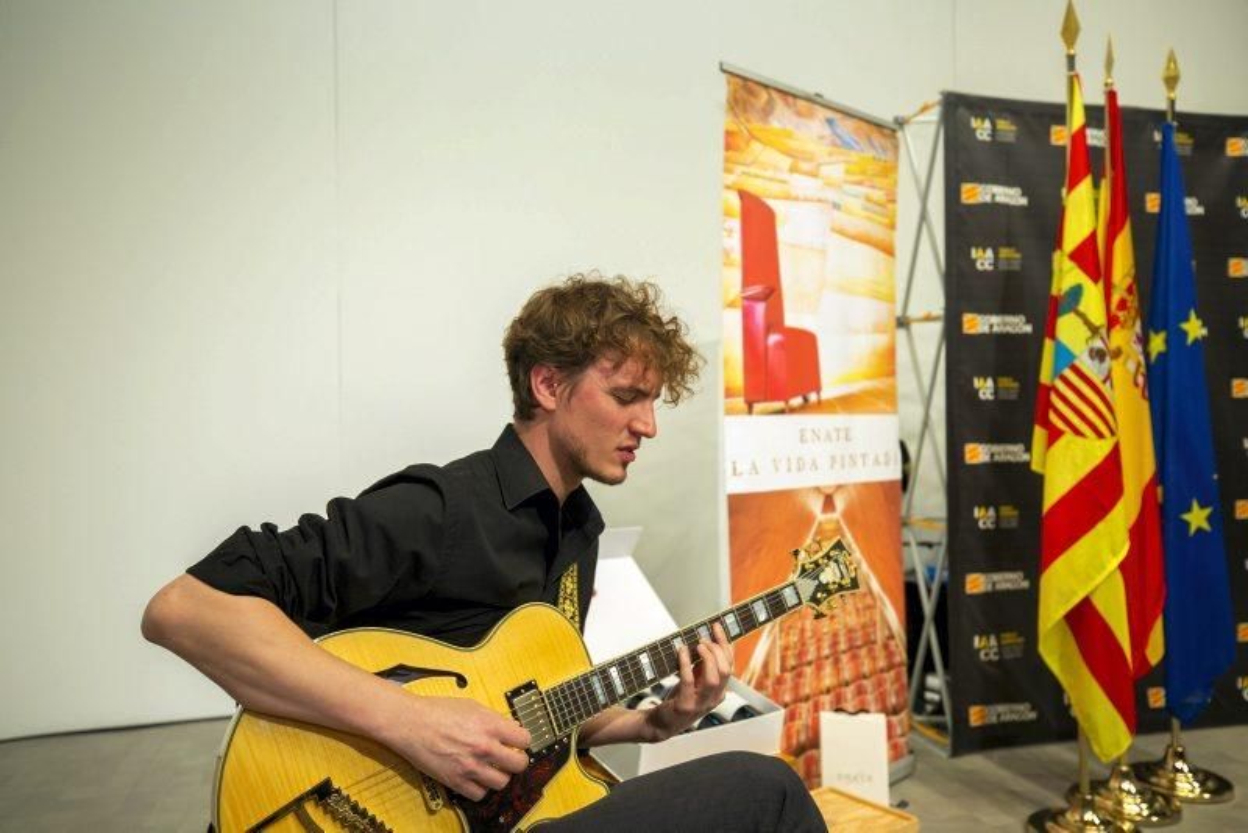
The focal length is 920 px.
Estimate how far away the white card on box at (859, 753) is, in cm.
274.6
